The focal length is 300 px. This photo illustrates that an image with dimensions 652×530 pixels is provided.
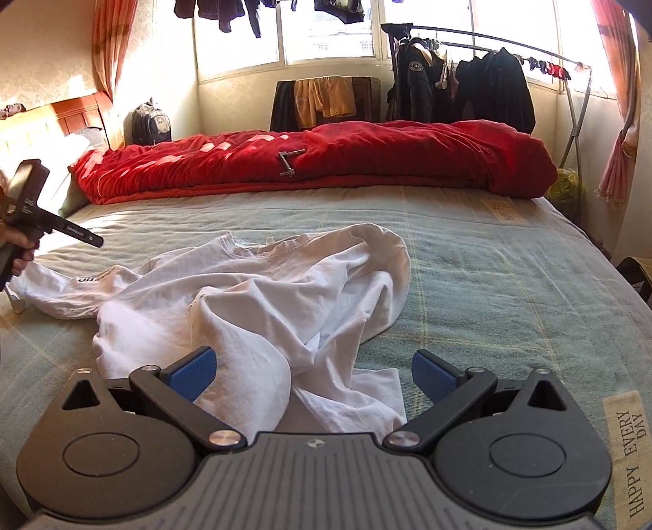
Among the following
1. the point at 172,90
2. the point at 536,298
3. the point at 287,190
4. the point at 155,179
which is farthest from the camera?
the point at 172,90

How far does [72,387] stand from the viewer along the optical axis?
0.208ft

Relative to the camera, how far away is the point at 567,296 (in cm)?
33.0

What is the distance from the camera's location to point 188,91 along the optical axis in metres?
2.13

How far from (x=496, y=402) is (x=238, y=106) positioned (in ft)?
9.14

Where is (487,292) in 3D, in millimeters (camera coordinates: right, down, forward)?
(226, 17, 353)

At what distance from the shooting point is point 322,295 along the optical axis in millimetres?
292

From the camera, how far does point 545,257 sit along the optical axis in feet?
1.37

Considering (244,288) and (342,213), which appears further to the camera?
(342,213)

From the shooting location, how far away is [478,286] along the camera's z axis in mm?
368

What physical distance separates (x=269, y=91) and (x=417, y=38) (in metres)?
1.37

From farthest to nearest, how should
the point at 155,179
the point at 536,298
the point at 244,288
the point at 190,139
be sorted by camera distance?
1. the point at 190,139
2. the point at 155,179
3. the point at 536,298
4. the point at 244,288

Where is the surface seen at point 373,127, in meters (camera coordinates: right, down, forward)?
(0.176, -0.463, 0.828)

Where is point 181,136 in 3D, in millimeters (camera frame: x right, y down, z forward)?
(-1115, -1198, 2162)

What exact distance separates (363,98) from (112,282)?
1.72 metres

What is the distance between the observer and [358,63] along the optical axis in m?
1.93

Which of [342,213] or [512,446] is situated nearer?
[512,446]

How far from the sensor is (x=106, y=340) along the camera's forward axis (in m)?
0.24

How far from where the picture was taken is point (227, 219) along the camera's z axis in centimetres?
63.4

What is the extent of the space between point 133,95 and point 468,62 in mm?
2349

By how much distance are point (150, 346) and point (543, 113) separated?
2.94 metres

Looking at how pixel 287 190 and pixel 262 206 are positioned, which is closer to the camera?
pixel 262 206

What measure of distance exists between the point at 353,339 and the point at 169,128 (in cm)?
214.8
